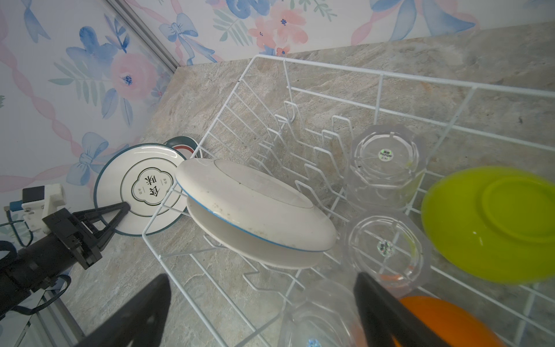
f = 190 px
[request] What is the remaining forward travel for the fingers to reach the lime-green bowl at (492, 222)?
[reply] 67mm.
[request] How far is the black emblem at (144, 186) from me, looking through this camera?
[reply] 416mm.
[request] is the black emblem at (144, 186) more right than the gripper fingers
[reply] No.
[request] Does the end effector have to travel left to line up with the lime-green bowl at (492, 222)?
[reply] No.
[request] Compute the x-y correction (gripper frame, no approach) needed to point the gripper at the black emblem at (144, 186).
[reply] Left by 248mm, down by 121mm.
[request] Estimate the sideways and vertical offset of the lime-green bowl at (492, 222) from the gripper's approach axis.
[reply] Right by 198mm, down by 22mm.
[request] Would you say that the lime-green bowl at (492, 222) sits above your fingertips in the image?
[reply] Yes.
